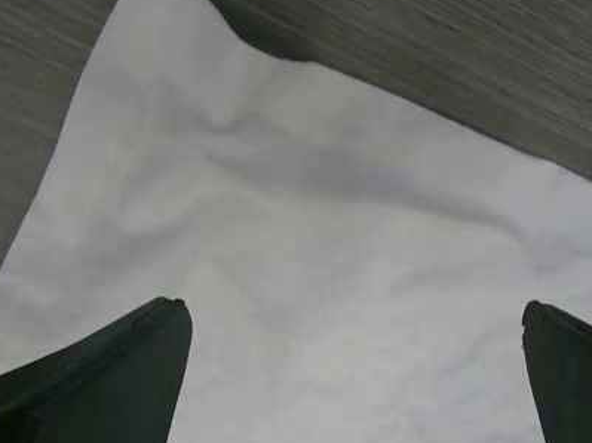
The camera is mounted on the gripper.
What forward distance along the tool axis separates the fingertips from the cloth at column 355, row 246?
The axial distance from the jaws to the cloth at column 355, row 246 is 74 mm.
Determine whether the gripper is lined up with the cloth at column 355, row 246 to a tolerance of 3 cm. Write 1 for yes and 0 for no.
0
